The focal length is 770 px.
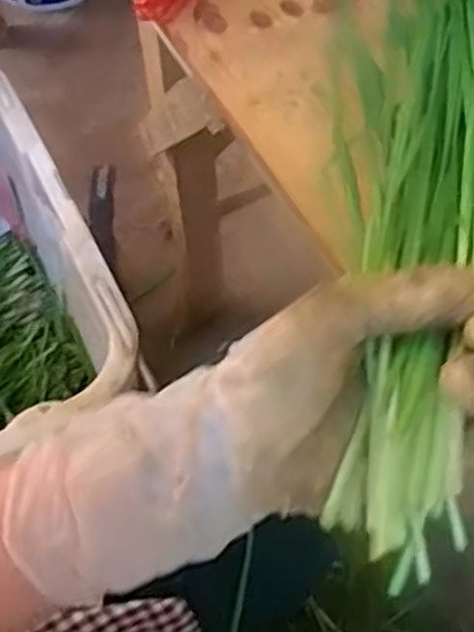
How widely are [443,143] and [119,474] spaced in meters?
0.174

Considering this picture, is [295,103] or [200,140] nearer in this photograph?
[295,103]

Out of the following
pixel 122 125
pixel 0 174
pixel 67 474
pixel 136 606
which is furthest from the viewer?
pixel 122 125

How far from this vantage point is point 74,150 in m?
1.261

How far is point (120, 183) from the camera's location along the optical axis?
1.207 meters

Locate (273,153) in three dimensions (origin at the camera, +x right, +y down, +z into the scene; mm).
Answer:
(22, -98, 454)

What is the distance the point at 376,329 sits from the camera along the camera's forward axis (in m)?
0.260

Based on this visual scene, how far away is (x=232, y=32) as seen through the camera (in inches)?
20.35

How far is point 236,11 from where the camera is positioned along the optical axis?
0.524 metres

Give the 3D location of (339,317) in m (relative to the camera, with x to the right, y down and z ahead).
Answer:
(0.035, 0.000, 0.259)

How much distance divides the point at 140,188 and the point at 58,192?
43.1cm

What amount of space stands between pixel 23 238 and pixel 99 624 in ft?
2.196

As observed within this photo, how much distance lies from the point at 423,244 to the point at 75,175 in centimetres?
104.8

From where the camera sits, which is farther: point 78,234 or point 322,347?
point 78,234

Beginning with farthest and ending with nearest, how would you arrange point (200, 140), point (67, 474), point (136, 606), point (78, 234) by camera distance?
point (200, 140) > point (78, 234) > point (136, 606) > point (67, 474)

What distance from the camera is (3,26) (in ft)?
4.449

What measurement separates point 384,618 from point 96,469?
0.686 meters

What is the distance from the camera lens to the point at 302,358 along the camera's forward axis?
0.261m

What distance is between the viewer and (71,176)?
125.8 centimetres

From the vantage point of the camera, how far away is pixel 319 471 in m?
0.270

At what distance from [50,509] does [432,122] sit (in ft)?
0.685

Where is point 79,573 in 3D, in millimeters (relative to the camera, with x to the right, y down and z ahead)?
(-56, 91, 289)
